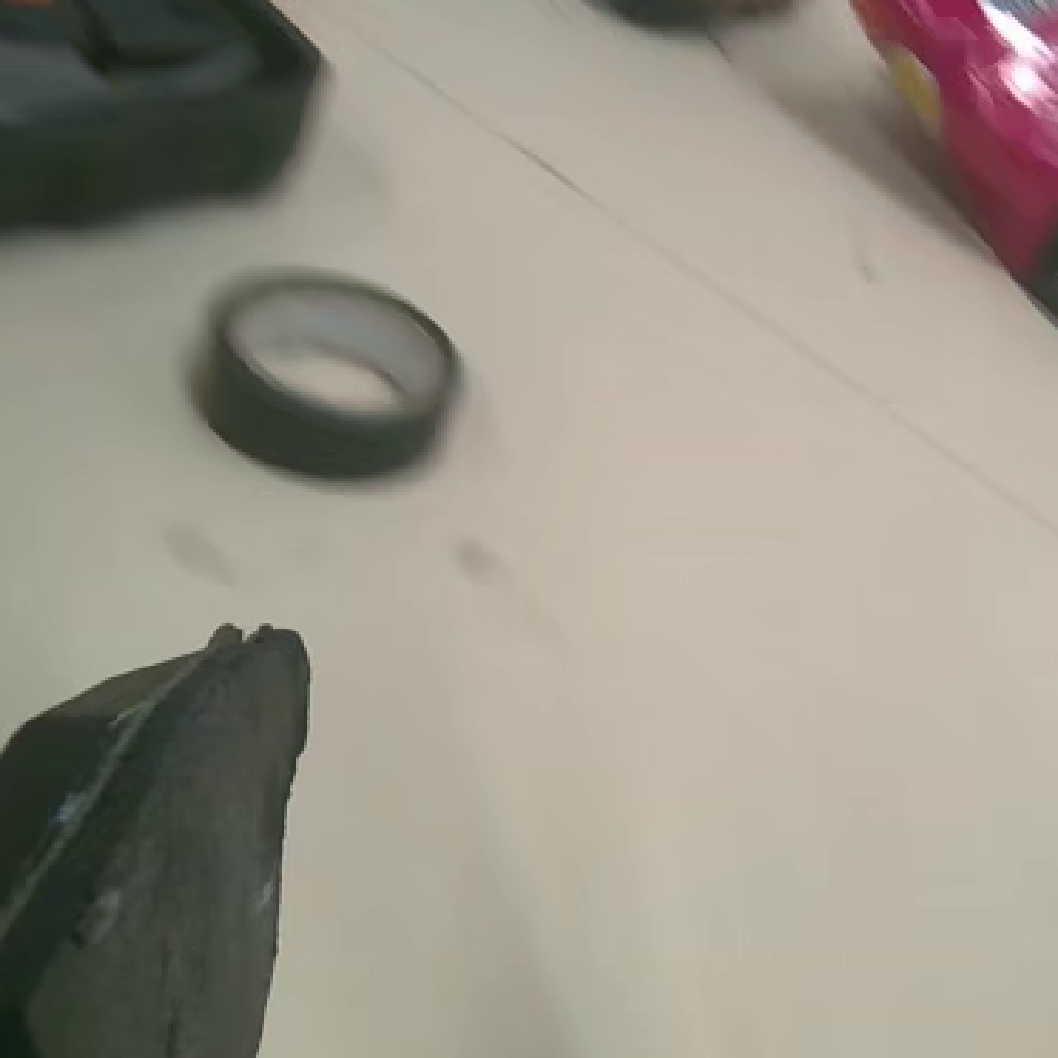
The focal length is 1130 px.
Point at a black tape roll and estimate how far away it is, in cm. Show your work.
Position in the image: (285, 325)
Edge pixels: (208, 363), (454, 389)
Size in the image = sqrt((454 - 208)**2 + (389 - 363)**2) = 247 px
Real size ~ 4.9 cm
Depth = focal length * real size / size in the image = 1130 * 4.9 / 247 = 22.4 cm
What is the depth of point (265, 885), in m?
0.09
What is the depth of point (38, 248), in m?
0.24
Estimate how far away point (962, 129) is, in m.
0.42
